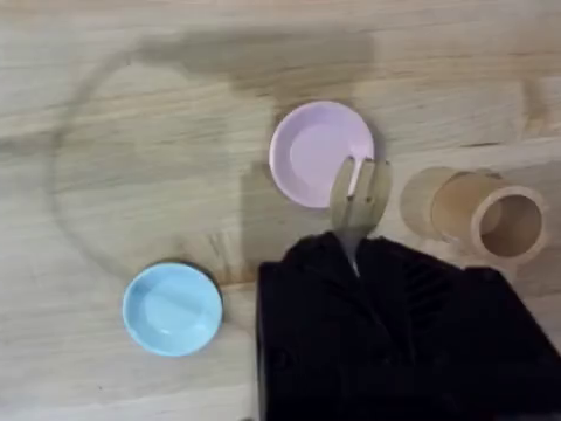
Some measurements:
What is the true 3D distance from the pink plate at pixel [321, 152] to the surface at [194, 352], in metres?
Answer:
roughly 0.196 m
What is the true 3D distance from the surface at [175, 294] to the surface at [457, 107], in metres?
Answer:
roughly 0.265 m
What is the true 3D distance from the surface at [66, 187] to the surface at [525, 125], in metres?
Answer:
roughly 0.360 m
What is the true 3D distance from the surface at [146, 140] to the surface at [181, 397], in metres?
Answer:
roughly 0.219 m
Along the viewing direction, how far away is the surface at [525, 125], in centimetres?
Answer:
roughly 34.8 cm
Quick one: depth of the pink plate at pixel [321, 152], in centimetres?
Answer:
roughly 33.0 cm
